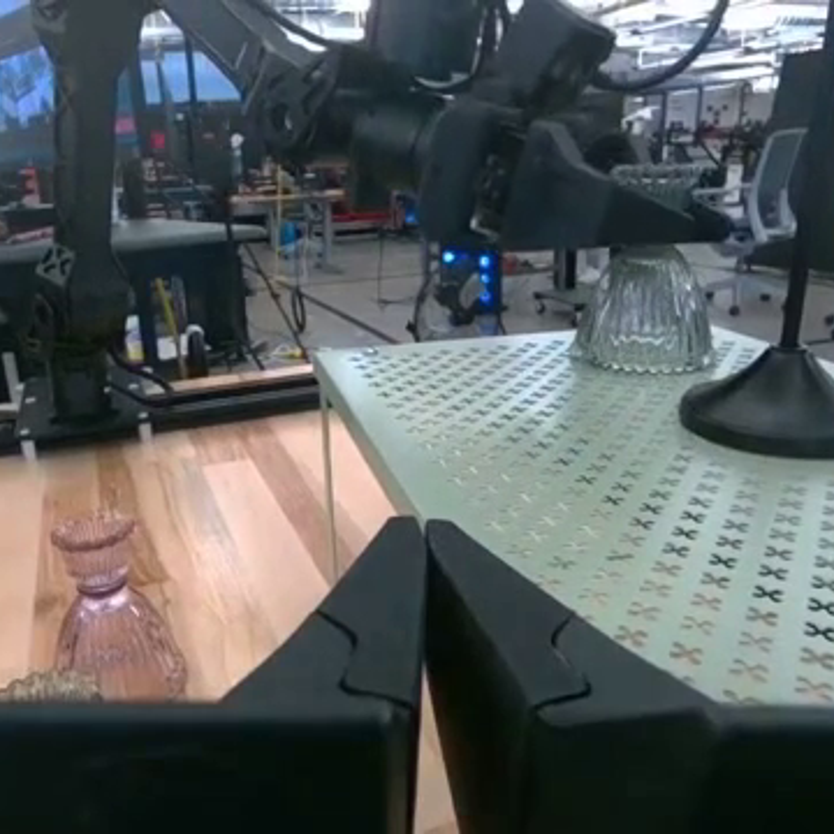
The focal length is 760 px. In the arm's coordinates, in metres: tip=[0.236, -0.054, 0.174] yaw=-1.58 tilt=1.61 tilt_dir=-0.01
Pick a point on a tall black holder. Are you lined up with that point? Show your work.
Tall black holder: at (779, 413)
Where the gripper would land, going straight down: (425, 787)
Offset right in the picture: about 0.137 m
Offset up in the picture: about 0.151 m
Picture right, in the arm's axes = (cos(yaw), sin(yaw)) = (cos(-1.58), sin(-1.58)) = (-0.009, -1.000)
Picture up, in the arm's axes = (-sin(yaw), cos(yaw)) = (1.000, -0.009)
Move = offset right * picture right + offset up * picture up = 0.137 * (-0.009, -1.000) + 0.151 * (1.000, -0.009) = (0.150, -0.138) m
New position = tip + move = (0.236, -0.054) + (0.150, -0.138) = (0.386, -0.192) m
Length of the move = sqrt(0.150^2 + (-0.138)^2) = 0.204 m
Lined up (within 0.02 m)? 0.204 >= 0.02, so no
